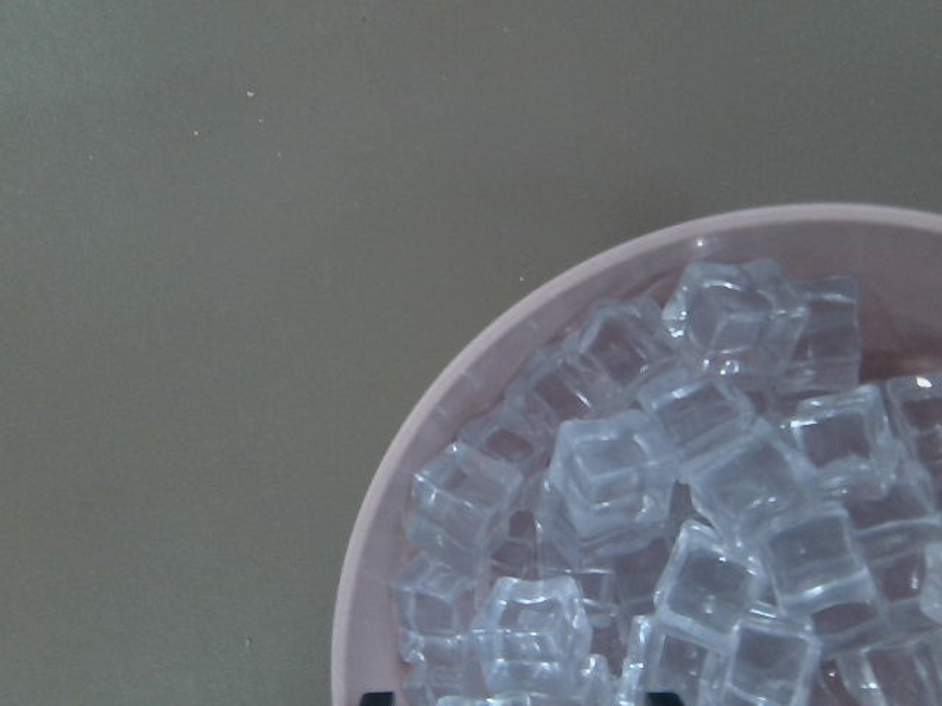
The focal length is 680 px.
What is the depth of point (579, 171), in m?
0.236
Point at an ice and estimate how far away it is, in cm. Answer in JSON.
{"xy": [532, 631], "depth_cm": 17.4}
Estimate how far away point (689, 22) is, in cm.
23.1
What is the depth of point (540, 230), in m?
0.238
